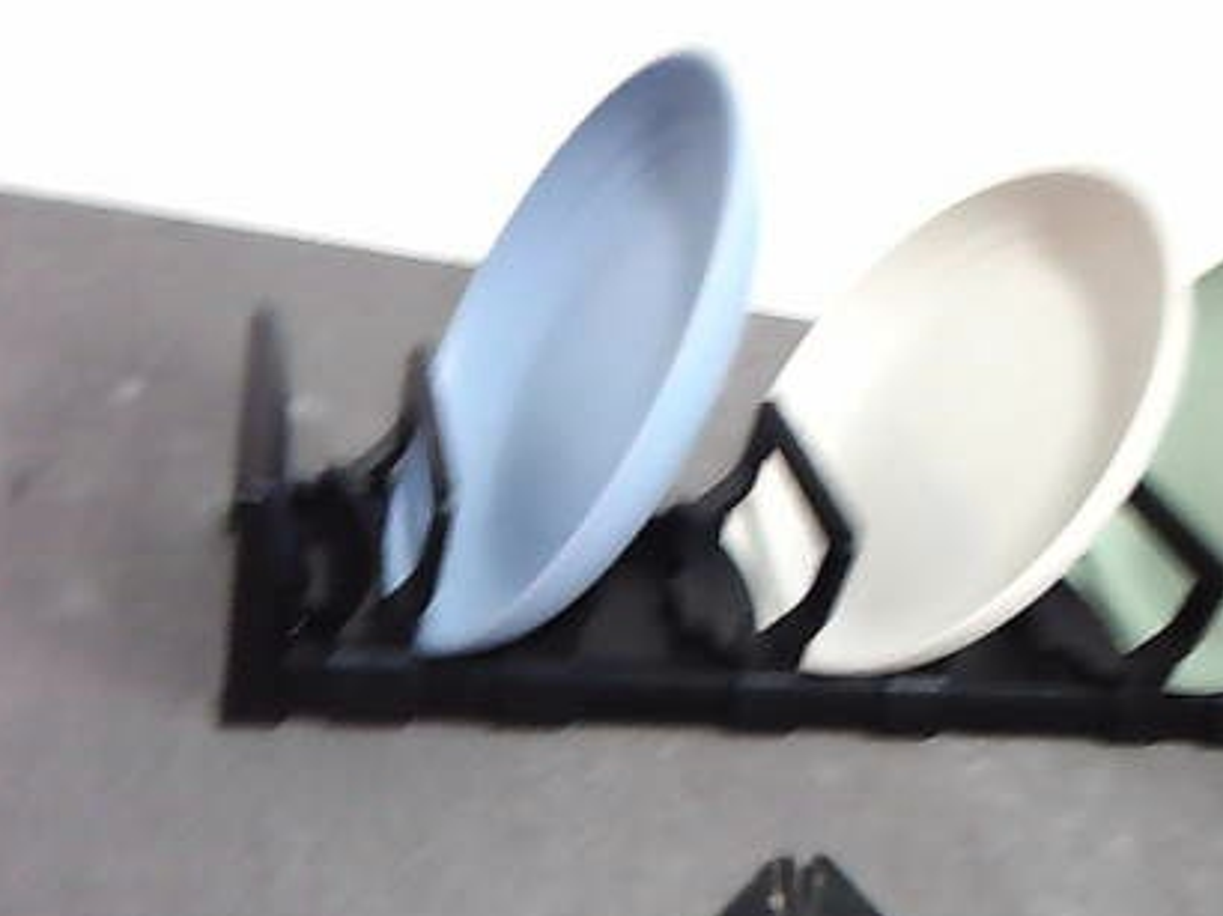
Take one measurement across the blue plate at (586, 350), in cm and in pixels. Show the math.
Actual size ≈ 18.6 cm
Edges: (437, 653), (724, 79)
Size in the image = √((724 − 437)² + (653 − 79)²) = 642 px
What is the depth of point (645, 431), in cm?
35.4
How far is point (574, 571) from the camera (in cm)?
37.4
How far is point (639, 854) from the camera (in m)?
0.400
